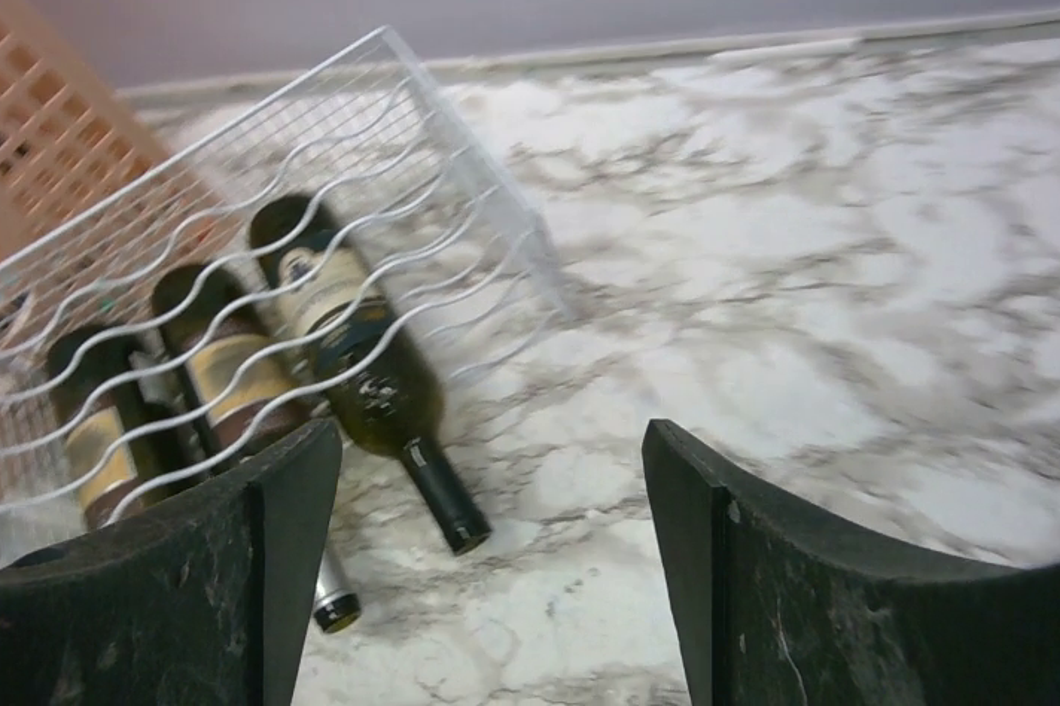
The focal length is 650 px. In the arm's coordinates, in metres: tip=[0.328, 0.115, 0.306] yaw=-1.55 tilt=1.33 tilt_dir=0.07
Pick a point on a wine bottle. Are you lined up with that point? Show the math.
Wine bottle: at (121, 411)
Spot straight below the gripper: (605, 582)
Error right in the picture ~ -0.318 m
Error up in the picture ~ 0.111 m
Picture right, in the arm's axes = (cos(yaw), sin(yaw)) = (cos(-1.55), sin(-1.55)) = (0.021, -1.000)
Picture up, in the arm's axes = (-sin(yaw), cos(yaw)) = (1.000, 0.021)
Move = error right * picture right + error up * picture up = -0.318 * (0.021, -1.000) + 0.111 * (1.000, 0.021) = (0.104, 0.320) m
New position = tip + move = (0.328, 0.115) + (0.104, 0.320) = (0.432, 0.435) m
Length of the move = sqrt(0.104**2 + 0.320**2) = 0.336 m
Lined up (within 0.02 m)? 0.336 >= 0.02, so no
